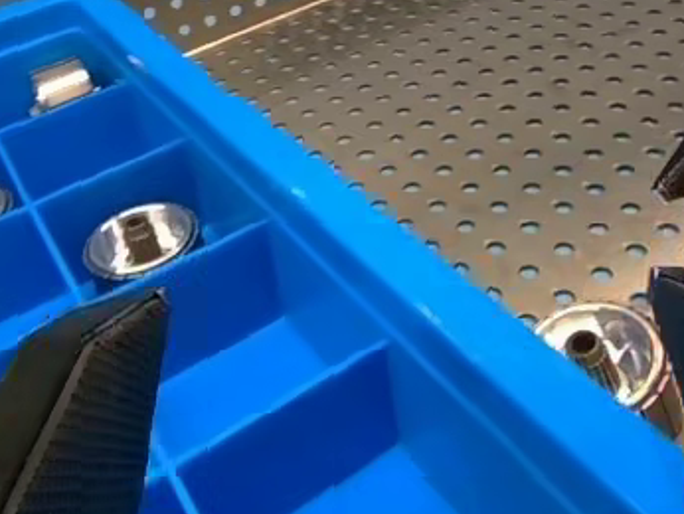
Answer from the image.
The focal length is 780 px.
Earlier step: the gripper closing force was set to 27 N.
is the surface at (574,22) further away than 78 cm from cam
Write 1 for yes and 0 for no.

0

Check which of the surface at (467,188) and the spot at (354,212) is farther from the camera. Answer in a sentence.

That would be the surface at (467,188).

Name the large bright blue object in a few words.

A divided storage tray

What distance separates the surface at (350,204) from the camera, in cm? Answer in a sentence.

The depth is 17.6 cm.

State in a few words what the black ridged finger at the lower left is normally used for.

Gripping objects

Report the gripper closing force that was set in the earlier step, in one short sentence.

The gripper closing force was set to 27 N.

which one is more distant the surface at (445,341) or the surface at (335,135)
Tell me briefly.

The surface at (335,135), I'd say.

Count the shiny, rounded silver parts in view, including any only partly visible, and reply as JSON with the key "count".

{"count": 4}

